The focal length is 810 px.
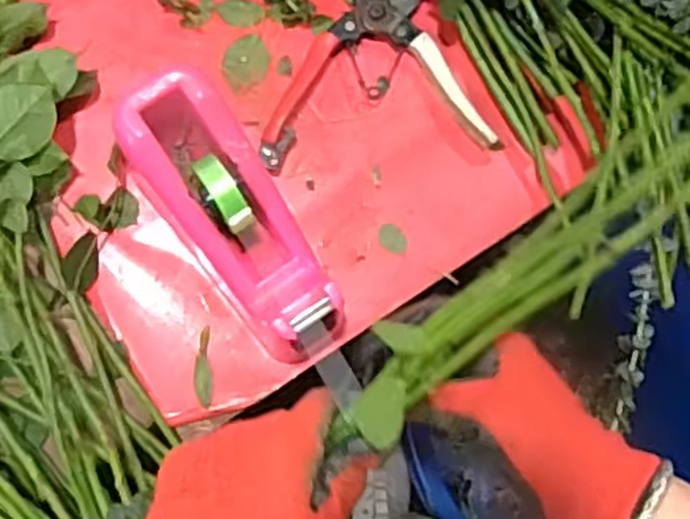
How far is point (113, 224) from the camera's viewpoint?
23.09 inches

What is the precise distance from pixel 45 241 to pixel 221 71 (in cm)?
18.1

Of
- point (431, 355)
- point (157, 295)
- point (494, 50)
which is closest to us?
point (431, 355)

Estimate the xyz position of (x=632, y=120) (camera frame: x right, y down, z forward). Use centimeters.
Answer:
(20.7, -10.0, 58.6)

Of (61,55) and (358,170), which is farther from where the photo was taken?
(358,170)

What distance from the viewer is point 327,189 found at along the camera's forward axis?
0.612 metres

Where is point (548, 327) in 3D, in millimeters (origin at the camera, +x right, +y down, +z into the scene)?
(317, 105, 1273)

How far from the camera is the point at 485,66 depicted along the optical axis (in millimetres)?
617

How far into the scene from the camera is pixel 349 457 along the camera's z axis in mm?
385

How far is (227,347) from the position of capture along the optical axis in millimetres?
586

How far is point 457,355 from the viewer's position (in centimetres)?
39.6

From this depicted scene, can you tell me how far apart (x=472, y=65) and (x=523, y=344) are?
27.6 centimetres

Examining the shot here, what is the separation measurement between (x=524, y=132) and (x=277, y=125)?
18.8cm

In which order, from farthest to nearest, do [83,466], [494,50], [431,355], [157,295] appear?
[157,295] → [494,50] → [83,466] → [431,355]

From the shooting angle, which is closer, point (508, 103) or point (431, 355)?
point (431, 355)

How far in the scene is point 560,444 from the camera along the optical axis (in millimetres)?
401

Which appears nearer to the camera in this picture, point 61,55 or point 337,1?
point 61,55

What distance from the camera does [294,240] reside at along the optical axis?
53.1 centimetres

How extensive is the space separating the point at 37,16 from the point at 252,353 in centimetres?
28.7

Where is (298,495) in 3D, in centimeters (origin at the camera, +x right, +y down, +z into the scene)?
(-2.1, 10.6, 36.8)

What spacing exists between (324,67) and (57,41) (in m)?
0.201

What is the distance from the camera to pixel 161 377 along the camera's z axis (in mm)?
581

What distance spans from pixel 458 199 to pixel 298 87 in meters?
0.148
